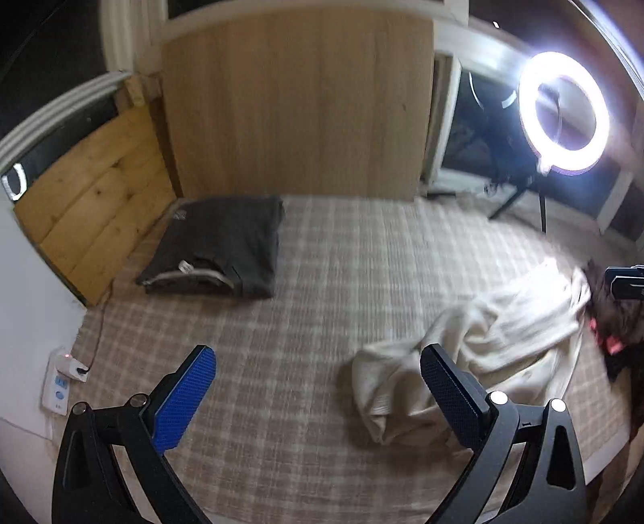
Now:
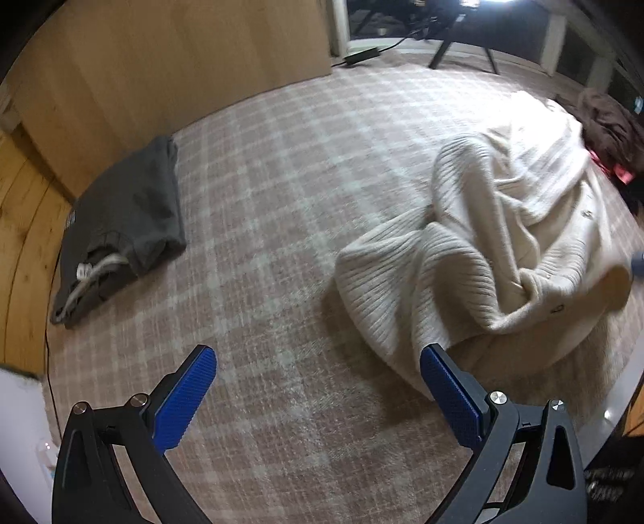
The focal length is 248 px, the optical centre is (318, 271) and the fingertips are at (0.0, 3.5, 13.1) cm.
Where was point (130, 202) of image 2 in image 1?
[242, 242]
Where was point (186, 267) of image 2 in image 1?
[269, 310]
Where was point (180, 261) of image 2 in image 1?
[266, 304]
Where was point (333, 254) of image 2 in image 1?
[358, 345]
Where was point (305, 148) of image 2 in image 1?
[370, 267]
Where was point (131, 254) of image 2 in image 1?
[238, 285]
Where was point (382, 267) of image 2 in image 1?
[379, 363]
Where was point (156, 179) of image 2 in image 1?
[266, 237]
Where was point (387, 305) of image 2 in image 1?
[372, 384]
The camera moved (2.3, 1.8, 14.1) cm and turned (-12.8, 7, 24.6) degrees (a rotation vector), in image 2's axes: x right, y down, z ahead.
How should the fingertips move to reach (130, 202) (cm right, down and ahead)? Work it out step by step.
Same point in image 1: (242, 242)
Lens distortion: too large to triangulate
Depth ≈ 21.9 cm
Right of the camera ≈ -21.8 cm
Down from the camera ≈ -8.0 cm
Offset = (right, down, depth) - fingertips = (-21.8, -8.0, 21.9) - (0.0, 3.5, 13.1) = (-21.8, -11.5, 8.8) cm
Between the fingers? no
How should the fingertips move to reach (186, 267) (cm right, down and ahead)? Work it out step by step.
Same point in image 1: (269, 310)
Lens distortion: too large to triangulate
Depth ≈ 20.8 cm
Right of the camera ≈ -12.3 cm
Down from the camera ≈ -0.4 cm
Offset = (right, down, depth) - fingertips = (-12.3, -0.4, 20.8) - (0.0, 3.5, 13.1) = (-12.3, -3.9, 7.7) cm
Between the fingers? no
